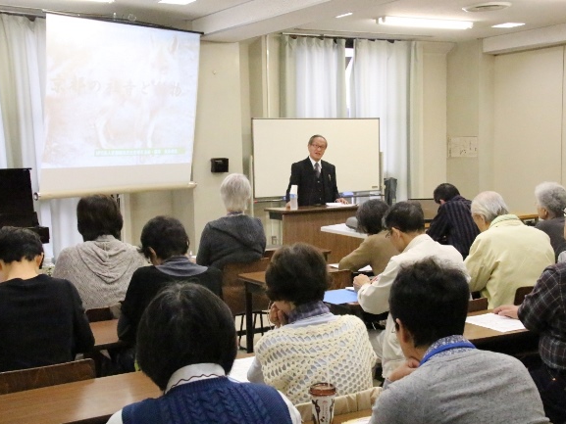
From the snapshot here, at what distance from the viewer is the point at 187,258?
3.49 meters

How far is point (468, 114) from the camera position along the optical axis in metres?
10.2

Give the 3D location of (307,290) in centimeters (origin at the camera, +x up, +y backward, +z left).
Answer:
(-28, -245, -9)

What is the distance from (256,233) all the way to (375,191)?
15.3 feet

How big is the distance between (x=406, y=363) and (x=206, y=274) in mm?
1641

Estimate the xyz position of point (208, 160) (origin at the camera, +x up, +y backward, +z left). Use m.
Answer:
(0.60, -8.06, 0.86)

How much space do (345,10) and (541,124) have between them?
14.5 ft

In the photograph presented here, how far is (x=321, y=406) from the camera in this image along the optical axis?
2.01 meters

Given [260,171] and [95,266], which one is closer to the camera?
[95,266]

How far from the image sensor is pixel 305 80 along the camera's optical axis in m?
8.97

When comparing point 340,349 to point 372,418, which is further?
point 340,349

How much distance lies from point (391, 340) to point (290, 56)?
6.22 meters

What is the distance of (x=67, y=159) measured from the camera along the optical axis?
693 cm

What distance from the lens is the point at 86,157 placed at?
704 cm

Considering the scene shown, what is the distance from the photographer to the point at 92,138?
7058 mm

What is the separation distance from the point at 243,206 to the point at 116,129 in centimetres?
271

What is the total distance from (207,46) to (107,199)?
4367 mm

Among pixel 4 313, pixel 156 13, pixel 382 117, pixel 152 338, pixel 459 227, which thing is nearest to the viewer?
pixel 152 338

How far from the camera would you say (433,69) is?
10.3 metres

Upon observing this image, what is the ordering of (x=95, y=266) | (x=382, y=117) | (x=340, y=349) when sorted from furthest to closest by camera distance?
(x=382, y=117), (x=95, y=266), (x=340, y=349)

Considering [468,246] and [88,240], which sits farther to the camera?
[468,246]

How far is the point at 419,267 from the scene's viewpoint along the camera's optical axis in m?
1.77

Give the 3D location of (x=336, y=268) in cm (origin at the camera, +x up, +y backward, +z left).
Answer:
(-38, -467, -36)
